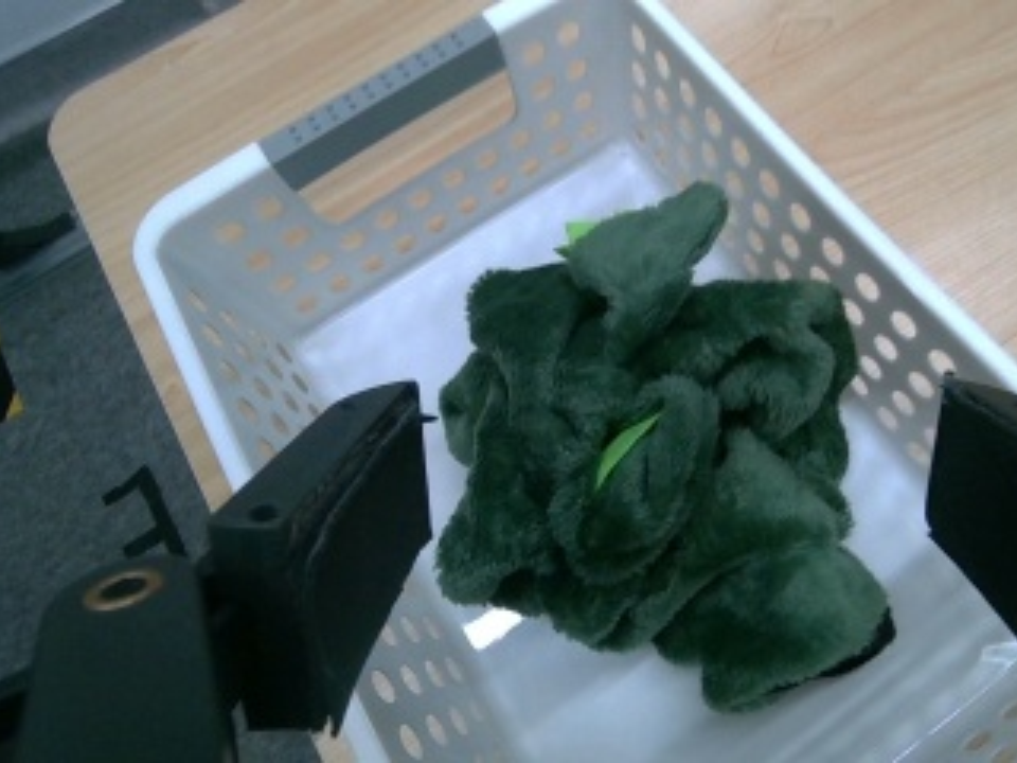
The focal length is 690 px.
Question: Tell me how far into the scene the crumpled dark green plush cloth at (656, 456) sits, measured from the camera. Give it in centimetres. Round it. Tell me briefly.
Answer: The crumpled dark green plush cloth at (656, 456) is at a depth of 15 centimetres.

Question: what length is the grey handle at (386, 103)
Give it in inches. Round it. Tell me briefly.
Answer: At its longest, the grey handle at (386, 103) measures roughly 3 inches.

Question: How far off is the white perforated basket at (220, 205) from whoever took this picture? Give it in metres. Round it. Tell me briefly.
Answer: Along the camera's viewing axis, the white perforated basket at (220, 205) is 0.20 metres out.

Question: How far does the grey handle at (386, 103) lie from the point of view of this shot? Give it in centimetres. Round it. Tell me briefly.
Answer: The z-distance from the camera to the grey handle at (386, 103) is 21 centimetres.

